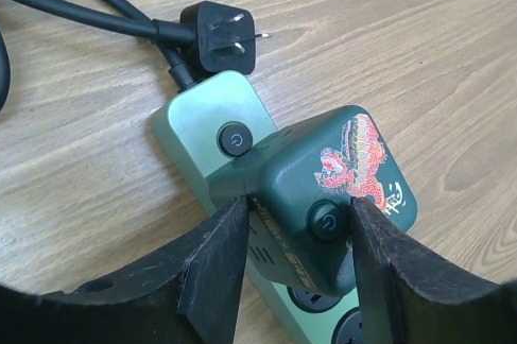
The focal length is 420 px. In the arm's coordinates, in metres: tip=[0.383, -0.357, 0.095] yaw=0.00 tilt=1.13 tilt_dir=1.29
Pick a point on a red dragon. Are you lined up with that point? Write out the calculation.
Red dragon: at (350, 168)
Where the gripper would land if lowered straight down: (298, 204)
Error right in the picture: about 0.015 m
Error up in the picture: about 0.012 m
Picture right, in the arm's axes = (cos(yaw), sin(yaw)) = (cos(0.00), sin(0.00)) = (1.000, 0.000)
Picture up, in the arm's axes = (-sin(yaw), cos(yaw)) = (0.000, 1.000)
Move = error right * picture right + error up * picture up = 0.015 * (1.000, 0.000) + 0.012 * (0.000, 1.000) = (0.015, 0.012) m
Goal = tip + move = (0.383, -0.357) + (0.015, 0.012) = (0.398, -0.345) m
Distance to move = sqrt(0.015^2 + 0.012^2) = 0.019 m
Lined up (within 0.02 m)? 0.019 < 0.02, so yes
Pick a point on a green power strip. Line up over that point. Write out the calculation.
Green power strip: at (186, 125)
Where the gripper would land if lowered straight down: (298, 204)
Error right in the picture: about -0.030 m
Error up in the picture: about 0.036 m
Picture right, in the arm's axes = (cos(yaw), sin(yaw)) = (cos(0.00), sin(0.00)) = (1.000, 0.000)
Picture up, in the arm's axes = (-sin(yaw), cos(yaw)) = (0.000, 1.000)
Move = error right * picture right + error up * picture up = -0.030 * (1.000, 0.000) + 0.036 * (0.000, 1.000) = (-0.030, 0.036) m
Goal = tip + move = (0.383, -0.357) + (-0.030, 0.036) = (0.353, -0.321) m
Distance to move = sqrt((-0.030)^2 + 0.036^2) = 0.047 m
Lined up already (within 0.02 m)? 0.047 >= 0.02, so no
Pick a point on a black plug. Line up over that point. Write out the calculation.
Black plug: at (223, 47)
Where the gripper would land if lowered straight down: (298, 204)
Error right in the picture: about -0.014 m
Error up in the picture: about 0.078 m
Picture right, in the arm's axes = (cos(yaw), sin(yaw)) = (cos(0.00), sin(0.00)) = (1.000, 0.000)
Picture up, in the arm's axes = (-sin(yaw), cos(yaw)) = (0.000, 1.000)
Move = error right * picture right + error up * picture up = -0.014 * (1.000, 0.000) + 0.078 * (0.000, 1.000) = (-0.014, 0.078) m
Goal = tip + move = (0.383, -0.357) + (-0.014, 0.078) = (0.369, -0.279) m
Distance to move = sqrt((-0.014)^2 + 0.078^2) = 0.079 m
Lined up already (within 0.02 m)? 0.079 >= 0.02, so no
